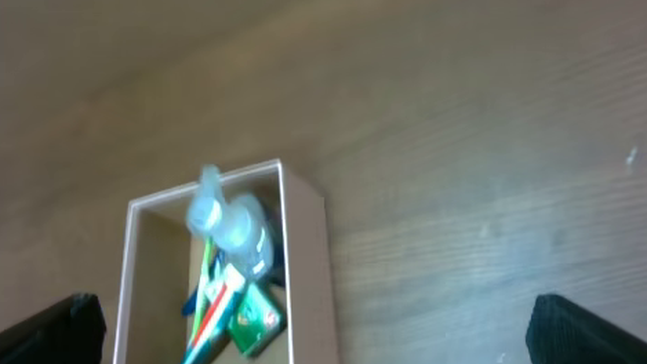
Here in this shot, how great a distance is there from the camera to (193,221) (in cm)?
35.6

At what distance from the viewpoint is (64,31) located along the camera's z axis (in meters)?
0.64

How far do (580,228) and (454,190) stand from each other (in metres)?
0.11

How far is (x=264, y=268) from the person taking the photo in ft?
1.30

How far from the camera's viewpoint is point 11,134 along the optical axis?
0.83 metres

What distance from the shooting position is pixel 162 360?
47.0 cm

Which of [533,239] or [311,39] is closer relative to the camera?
[533,239]

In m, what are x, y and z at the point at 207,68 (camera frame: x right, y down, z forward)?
(-0.178, -0.175, 0.672)

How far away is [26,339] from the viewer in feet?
0.24

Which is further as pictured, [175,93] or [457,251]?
[175,93]

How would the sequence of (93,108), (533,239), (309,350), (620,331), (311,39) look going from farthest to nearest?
(93,108)
(311,39)
(533,239)
(309,350)
(620,331)

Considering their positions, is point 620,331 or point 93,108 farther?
point 93,108

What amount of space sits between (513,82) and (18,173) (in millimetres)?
803

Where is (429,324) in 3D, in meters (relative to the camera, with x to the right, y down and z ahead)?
(0.097, 0.130, 0.420)

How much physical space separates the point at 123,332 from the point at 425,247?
0.30m

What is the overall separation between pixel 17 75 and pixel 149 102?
232 mm

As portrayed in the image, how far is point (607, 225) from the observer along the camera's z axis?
391 millimetres

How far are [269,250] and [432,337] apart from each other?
16.7cm

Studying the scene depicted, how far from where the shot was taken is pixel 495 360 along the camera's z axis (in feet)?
1.28

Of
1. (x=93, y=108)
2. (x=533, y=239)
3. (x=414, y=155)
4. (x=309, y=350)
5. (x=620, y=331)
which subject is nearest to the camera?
(x=620, y=331)

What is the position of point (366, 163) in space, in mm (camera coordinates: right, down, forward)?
(48, -21, 505)

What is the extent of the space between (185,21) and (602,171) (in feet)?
1.88

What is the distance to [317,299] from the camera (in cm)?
42.3
